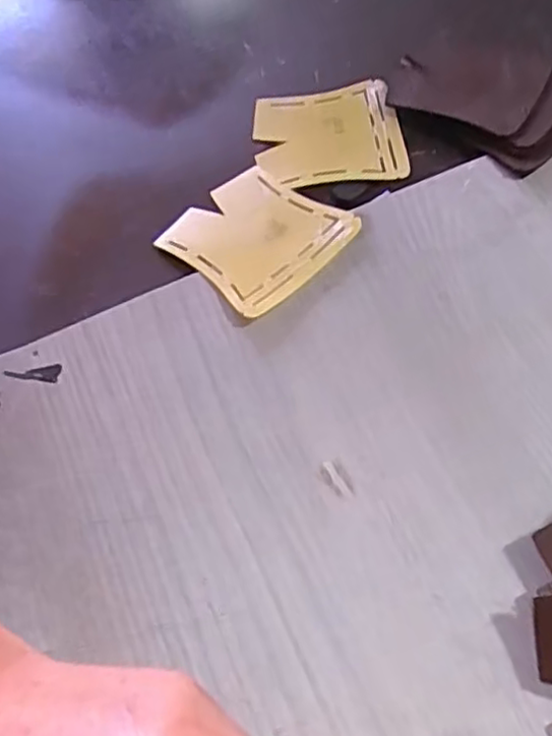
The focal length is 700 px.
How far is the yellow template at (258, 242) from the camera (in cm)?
35.5
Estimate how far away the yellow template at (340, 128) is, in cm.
38.8
